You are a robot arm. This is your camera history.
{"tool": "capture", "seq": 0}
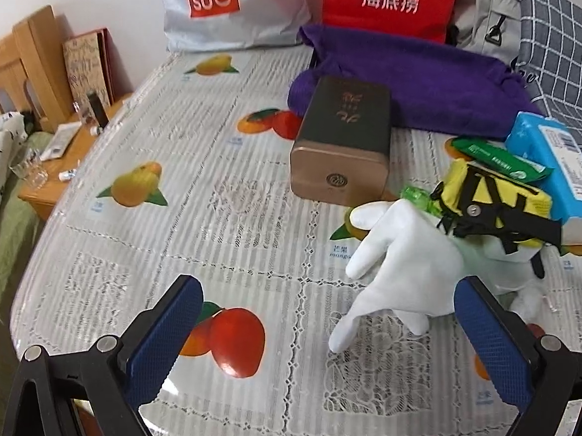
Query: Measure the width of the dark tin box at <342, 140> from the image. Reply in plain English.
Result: Width-wise, the dark tin box at <342, 140> comes in at 7.6 cm.
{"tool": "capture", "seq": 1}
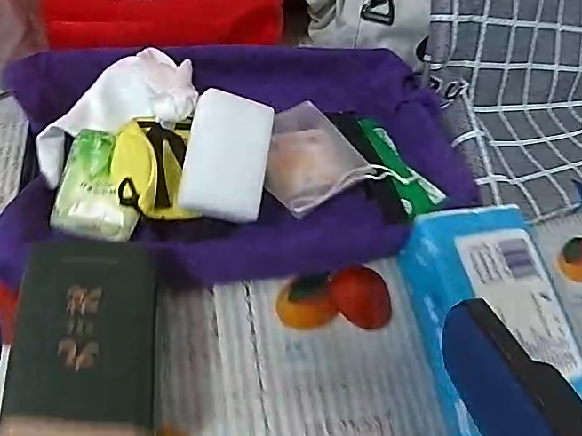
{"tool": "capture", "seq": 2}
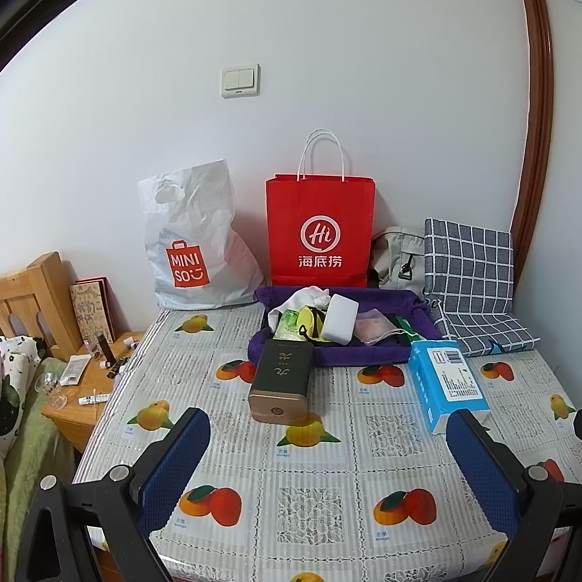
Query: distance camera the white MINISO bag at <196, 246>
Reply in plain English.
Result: Seen from the camera, the white MINISO bag at <196, 246> lies at a depth of 50.5 cm.
